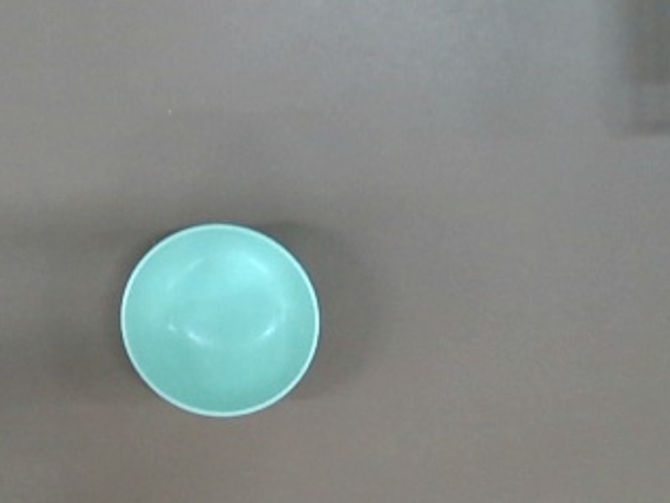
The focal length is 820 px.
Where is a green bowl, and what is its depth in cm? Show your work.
Pixel: (220, 303)
Endpoints: (121, 320), (318, 320)
Size in the image = 318 − 121 = 197 px
True size ≈ 13.7 cm
Distance = focal length × true size ÷ size in the image = 820 × 13.7 ÷ 197 = 57.0 cm
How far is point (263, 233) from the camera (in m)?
0.591
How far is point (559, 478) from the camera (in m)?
0.610
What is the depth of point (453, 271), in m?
0.589
